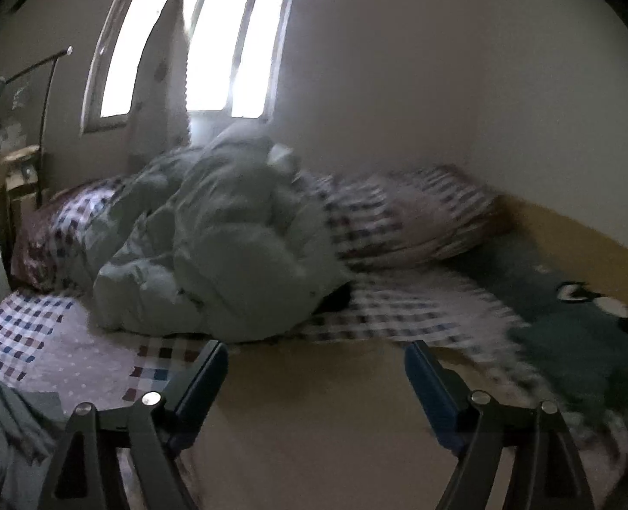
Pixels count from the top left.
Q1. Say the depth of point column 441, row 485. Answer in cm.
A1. 21.2 centimeters.

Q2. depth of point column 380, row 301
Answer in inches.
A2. 25.5 inches.

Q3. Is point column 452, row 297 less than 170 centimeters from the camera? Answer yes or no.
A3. Yes.

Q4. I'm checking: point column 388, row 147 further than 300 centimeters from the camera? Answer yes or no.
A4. No.

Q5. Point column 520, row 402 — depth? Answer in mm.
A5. 348 millimeters.

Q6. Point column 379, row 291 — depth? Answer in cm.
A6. 70.0 centimeters.

